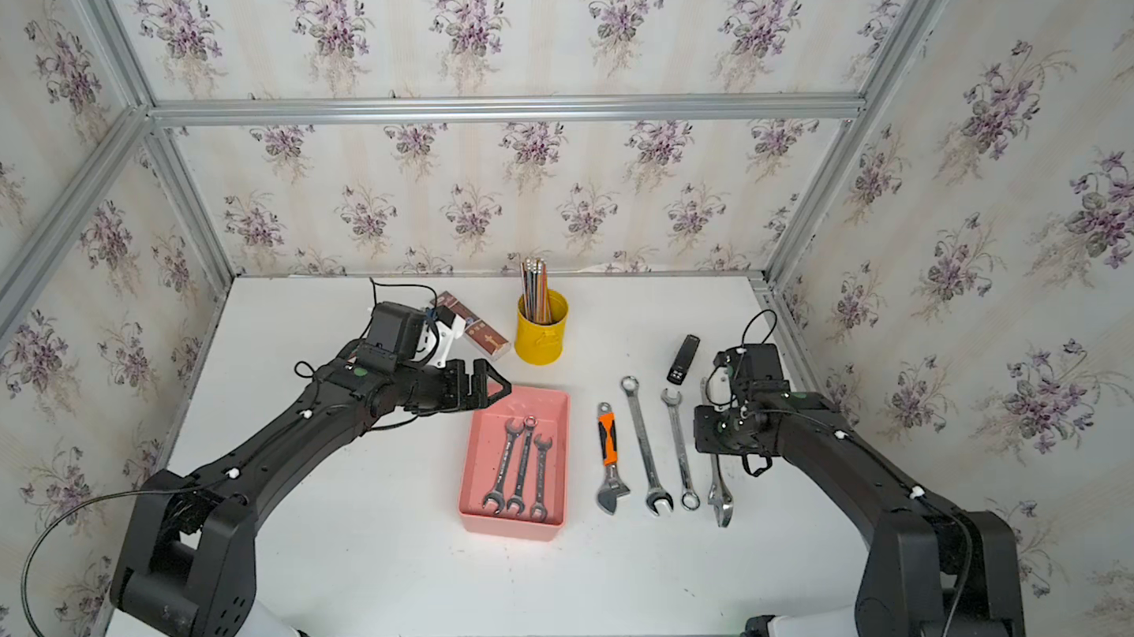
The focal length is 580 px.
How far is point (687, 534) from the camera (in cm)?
90.2
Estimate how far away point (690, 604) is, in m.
0.827
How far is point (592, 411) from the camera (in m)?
1.020
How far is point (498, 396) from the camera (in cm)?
77.4
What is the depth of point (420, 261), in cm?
124.1
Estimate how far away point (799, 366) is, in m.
1.115
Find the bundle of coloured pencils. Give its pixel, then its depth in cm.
(537, 274), 101.3 cm
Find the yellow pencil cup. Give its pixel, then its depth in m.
(534, 342), 1.024 m
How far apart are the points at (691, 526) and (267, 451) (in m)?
0.681
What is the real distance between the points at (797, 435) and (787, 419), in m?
0.022
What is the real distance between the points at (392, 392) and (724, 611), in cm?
57.6
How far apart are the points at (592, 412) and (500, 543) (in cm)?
28.5
